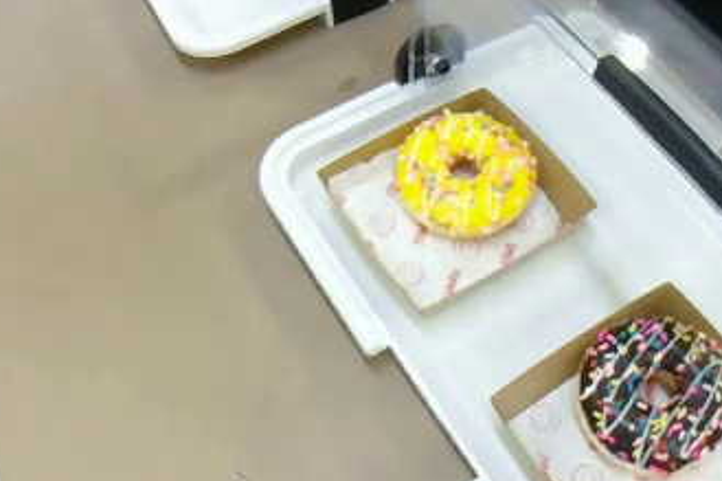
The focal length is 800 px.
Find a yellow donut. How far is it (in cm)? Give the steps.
Pixel: (468, 174)
Opposite edges: (396, 174), (536, 174)
Size in the image = 536 − 396 = 140 px
True size ≈ 9.4 cm
Distance = focal length × true size / size in the image = 800 × 9.4 / 140 = 53.7 cm
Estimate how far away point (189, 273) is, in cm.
52.2
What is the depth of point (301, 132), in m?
0.546
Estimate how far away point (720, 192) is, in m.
0.316
